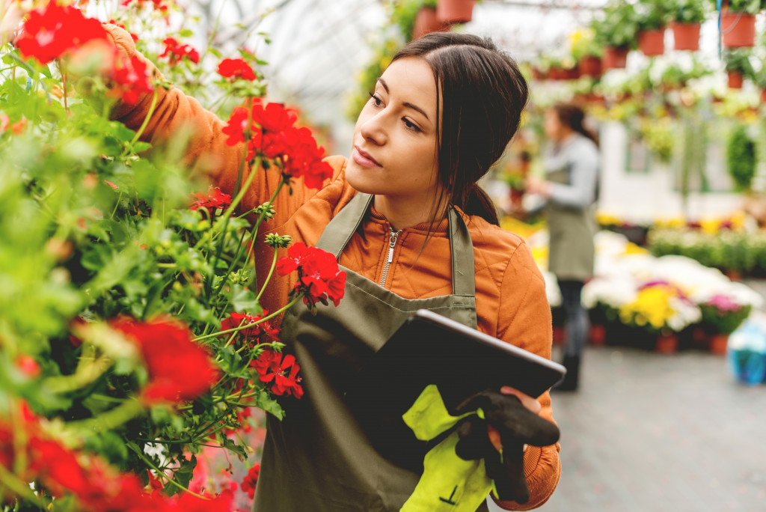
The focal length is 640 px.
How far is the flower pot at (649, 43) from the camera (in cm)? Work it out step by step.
Edge pixels: (651, 29), (651, 56)
True size ~ 20.5 cm
Apparent size = 56 - 29 = 27 px
Depth = focal length * true size / apparent size = 640 * 20.5 / 27 = 485.9 cm
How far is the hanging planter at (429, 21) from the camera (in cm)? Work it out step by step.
Edge pixels: (413, 26), (450, 26)
True size ~ 26.4 cm
Apparent size = 450 - 413 = 37 px
Depth = focal length * true size / apparent size = 640 * 26.4 / 37 = 456.6 cm
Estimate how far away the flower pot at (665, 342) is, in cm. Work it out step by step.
Edge pixels: (655, 344), (678, 344)
True size ~ 21.0 cm
Apparent size = 678 - 655 = 23 px
Depth = focal length * true size / apparent size = 640 * 21.0 / 23 = 584.3 cm
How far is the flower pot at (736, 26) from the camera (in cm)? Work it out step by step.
Edge pixels: (736, 12), (736, 48)
True size ~ 19.5 cm
Apparent size = 48 - 12 = 36 px
Depth = focal length * true size / apparent size = 640 * 19.5 / 36 = 346.7 cm
